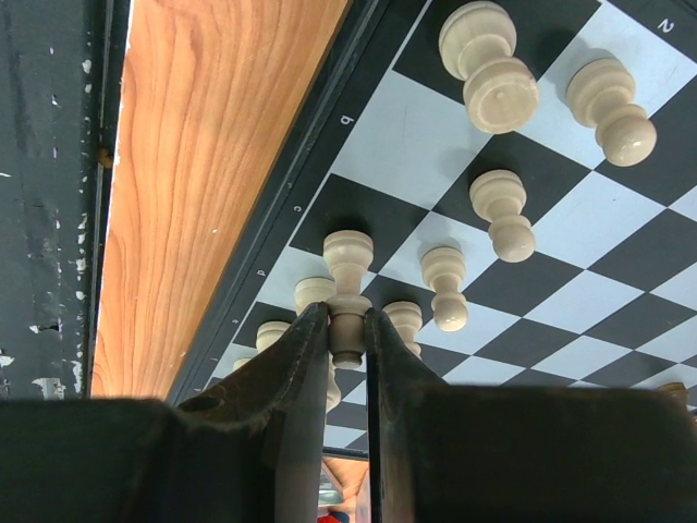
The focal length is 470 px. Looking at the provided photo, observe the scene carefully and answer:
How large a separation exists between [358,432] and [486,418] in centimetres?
28.1

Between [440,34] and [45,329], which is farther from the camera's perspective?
[45,329]

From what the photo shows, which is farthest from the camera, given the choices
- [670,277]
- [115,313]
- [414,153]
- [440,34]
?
[115,313]

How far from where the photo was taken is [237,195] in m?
0.171

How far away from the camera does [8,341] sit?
246 mm

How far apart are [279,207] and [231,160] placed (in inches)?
1.14

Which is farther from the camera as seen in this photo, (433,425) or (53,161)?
(53,161)

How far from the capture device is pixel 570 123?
12.6 centimetres

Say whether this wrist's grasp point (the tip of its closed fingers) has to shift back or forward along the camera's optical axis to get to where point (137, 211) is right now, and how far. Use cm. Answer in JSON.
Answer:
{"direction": "forward", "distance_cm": 2.7}

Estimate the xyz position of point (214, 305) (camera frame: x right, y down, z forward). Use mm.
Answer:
(-53, 17, 186)

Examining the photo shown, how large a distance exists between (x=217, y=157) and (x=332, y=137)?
4.9 centimetres

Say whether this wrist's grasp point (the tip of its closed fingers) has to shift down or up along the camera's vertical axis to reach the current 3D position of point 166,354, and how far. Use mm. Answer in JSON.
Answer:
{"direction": "down", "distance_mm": 34}

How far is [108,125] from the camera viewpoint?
150 millimetres

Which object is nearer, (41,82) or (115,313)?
(41,82)

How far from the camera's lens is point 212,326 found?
0.198 meters

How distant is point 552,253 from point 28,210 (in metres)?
0.193

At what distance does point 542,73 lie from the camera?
11.5 centimetres

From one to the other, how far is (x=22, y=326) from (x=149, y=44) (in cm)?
17.6

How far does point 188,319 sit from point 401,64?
16.9 cm

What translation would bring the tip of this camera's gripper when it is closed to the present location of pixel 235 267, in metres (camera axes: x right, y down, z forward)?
(-0.040, -0.015, 0.019)

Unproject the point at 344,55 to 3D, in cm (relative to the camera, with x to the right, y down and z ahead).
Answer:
(-0.1, -4.8, 10.9)

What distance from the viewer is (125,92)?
14.0 cm

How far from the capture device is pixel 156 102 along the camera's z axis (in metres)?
0.142

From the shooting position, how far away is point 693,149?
0.132 m

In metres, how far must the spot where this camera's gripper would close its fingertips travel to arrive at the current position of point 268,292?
0.044

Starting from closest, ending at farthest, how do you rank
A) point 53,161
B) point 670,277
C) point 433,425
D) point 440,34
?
point 433,425, point 440,34, point 53,161, point 670,277

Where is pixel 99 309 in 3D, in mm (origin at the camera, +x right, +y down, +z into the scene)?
(-118, 23, 225)
